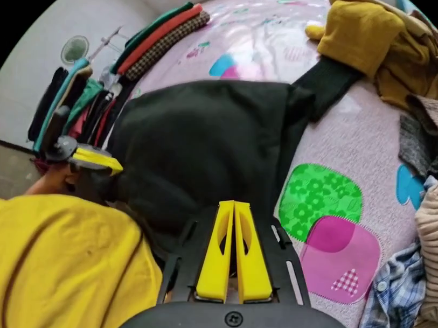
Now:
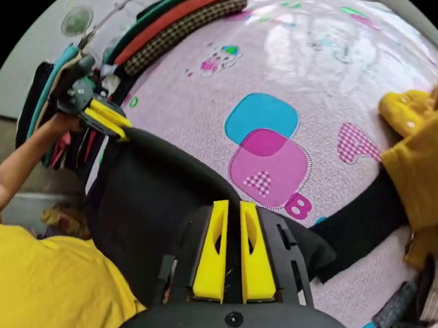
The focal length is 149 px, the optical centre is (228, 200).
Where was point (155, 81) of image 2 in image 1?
[152, 76]
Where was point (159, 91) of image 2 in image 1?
[157, 79]
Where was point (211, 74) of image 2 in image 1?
[194, 58]
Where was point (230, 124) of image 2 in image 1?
[211, 72]
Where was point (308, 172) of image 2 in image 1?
[269, 72]
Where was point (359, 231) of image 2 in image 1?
[321, 83]
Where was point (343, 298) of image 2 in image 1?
[350, 137]
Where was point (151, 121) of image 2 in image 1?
hidden
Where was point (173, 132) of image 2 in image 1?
hidden
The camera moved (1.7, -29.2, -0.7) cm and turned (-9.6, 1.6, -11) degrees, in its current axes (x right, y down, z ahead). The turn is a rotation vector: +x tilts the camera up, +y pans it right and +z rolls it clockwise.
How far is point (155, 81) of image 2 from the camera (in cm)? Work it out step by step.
Same point in image 1: (152, 76)
Lens distortion: too large to triangulate
Estimated depth ≈ 39.4 cm
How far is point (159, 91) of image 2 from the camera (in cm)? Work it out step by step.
Same point in image 1: (157, 79)
Lens distortion: too large to triangulate
Estimated depth ≈ 37.9 cm
